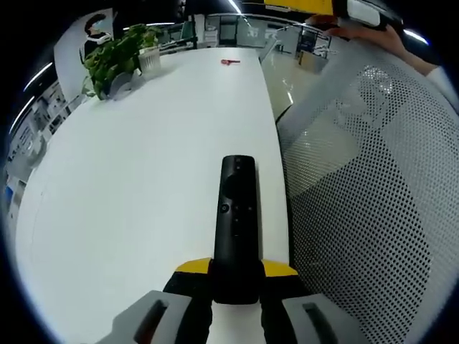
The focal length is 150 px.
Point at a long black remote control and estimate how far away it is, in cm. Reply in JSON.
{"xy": [237, 265], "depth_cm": 10.3}
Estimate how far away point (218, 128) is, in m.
0.226
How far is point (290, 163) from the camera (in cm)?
21.2
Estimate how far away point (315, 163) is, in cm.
17.4
